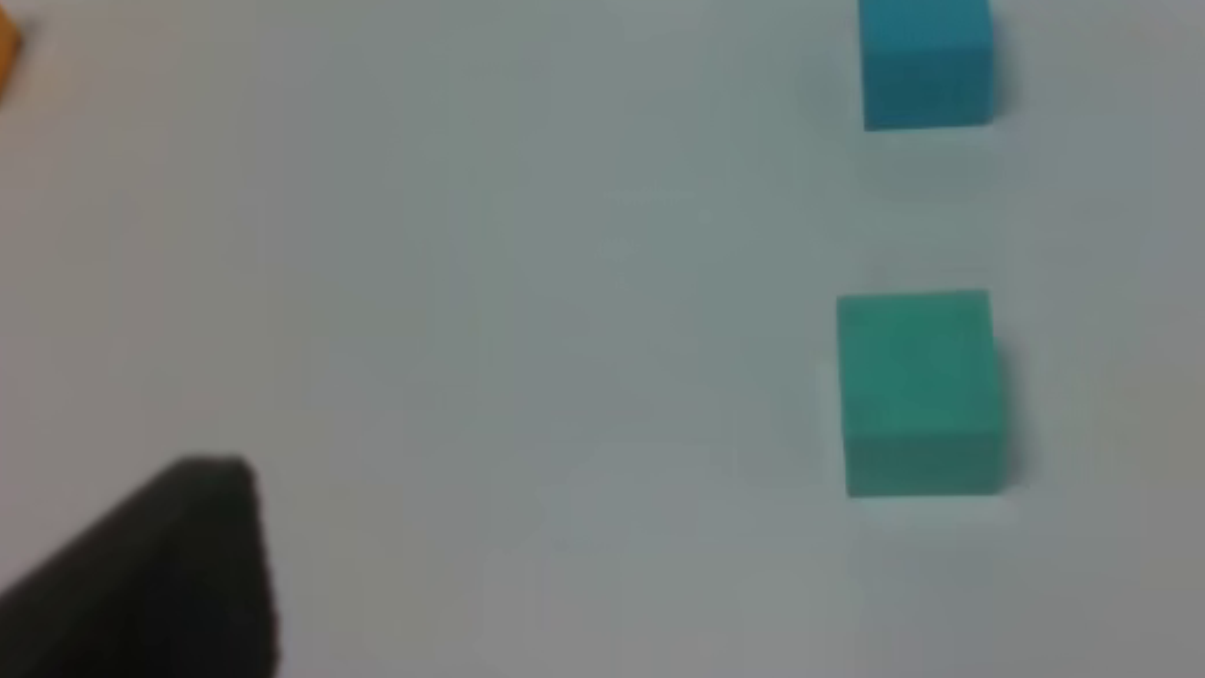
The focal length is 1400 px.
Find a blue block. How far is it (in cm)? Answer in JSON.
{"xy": [920, 3], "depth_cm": 38.6}
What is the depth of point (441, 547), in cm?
33.9
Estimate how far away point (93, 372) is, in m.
0.379
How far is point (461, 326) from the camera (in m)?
0.377
